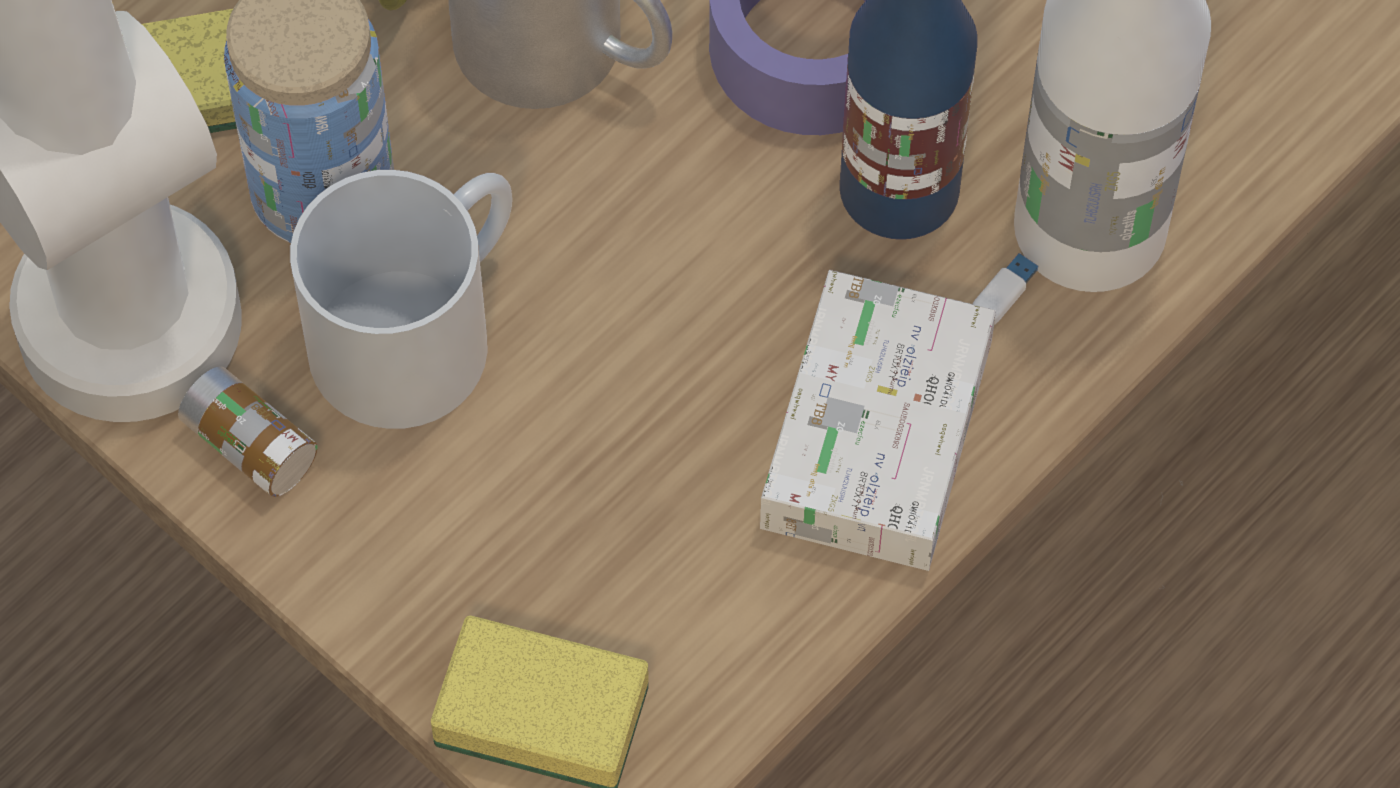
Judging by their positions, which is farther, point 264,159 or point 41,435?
point 41,435

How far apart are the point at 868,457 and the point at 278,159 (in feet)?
1.03

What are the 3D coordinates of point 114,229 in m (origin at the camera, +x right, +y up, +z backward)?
(-0.265, 0.074, -1.811)

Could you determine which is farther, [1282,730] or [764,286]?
[1282,730]

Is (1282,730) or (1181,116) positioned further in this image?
(1282,730)

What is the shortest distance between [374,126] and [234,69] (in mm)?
79

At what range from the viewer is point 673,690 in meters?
1.87

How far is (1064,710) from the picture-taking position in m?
2.89

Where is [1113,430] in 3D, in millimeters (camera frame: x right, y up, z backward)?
(309, -27, -2989)

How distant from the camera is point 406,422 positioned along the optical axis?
1924mm

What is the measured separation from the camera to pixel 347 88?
73.27 inches

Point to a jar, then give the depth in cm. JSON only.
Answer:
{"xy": [304, 101], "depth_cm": 185.1}

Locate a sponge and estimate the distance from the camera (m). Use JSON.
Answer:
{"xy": [540, 703], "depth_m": 1.833}

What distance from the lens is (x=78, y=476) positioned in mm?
2969

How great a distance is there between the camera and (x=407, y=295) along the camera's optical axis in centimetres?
195.8

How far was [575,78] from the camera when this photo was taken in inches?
78.57

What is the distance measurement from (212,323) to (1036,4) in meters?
0.45

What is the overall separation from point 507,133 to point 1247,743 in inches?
42.07

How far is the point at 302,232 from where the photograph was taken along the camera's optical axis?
6.138 feet
